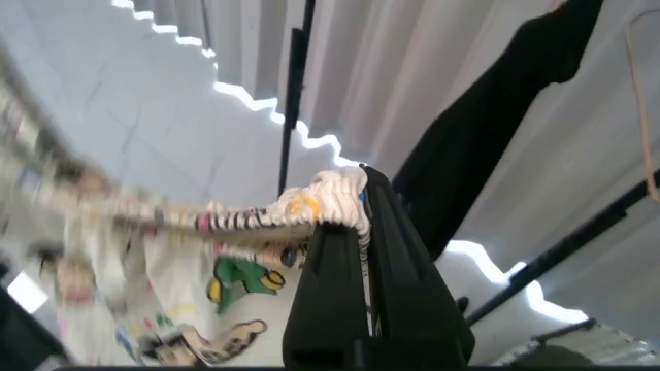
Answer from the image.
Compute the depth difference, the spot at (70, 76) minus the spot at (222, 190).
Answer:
by 338 millimetres
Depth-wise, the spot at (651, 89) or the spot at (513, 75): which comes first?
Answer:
The spot at (513, 75).
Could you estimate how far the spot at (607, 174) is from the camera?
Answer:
That's 987 millimetres.
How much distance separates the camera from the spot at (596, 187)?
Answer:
Roughly 1024 millimetres from the viewpoint.
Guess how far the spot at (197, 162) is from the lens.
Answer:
Roughly 1402 millimetres.
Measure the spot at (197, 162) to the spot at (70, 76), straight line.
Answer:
My estimate is 913 millimetres.
